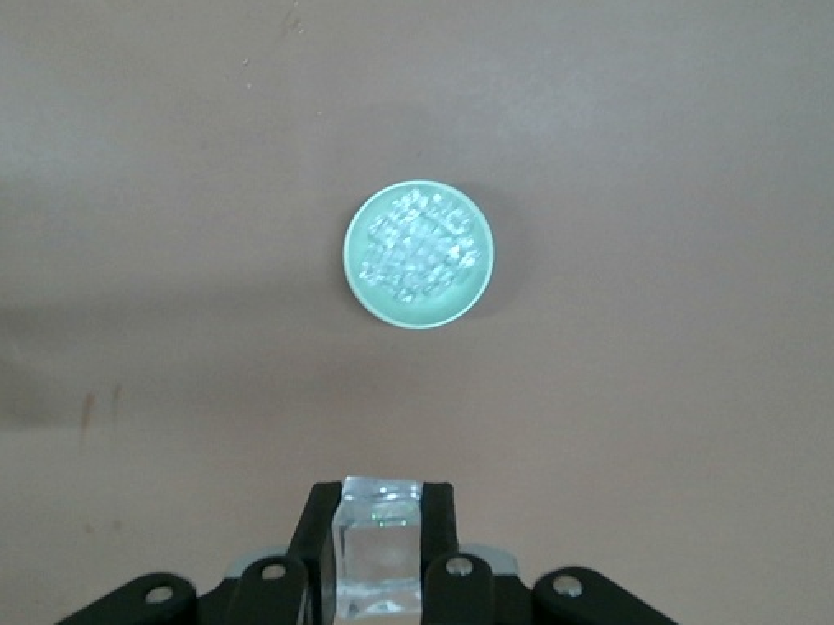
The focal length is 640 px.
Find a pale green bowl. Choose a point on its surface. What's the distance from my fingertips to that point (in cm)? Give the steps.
Where the fingertips would meet: pixel (381, 517), depth: about 16.4 cm
Pale green bowl: pixel (370, 254), depth: about 60.1 cm
Ahead = object depth - fingertip depth = 60.1 - 16.4 = 43.7 cm
Right of the fingertips: about -3.8 cm
Down from the fingertips: about -8.9 cm
Distance = sqrt(ahead^2 + right^2 + down^2) = sqrt(43.7^2 + (-3.8)^2 + (-8.9)^2) = 44.8 cm
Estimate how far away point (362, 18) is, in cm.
58.9
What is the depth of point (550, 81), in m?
0.59
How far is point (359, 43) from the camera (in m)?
0.59
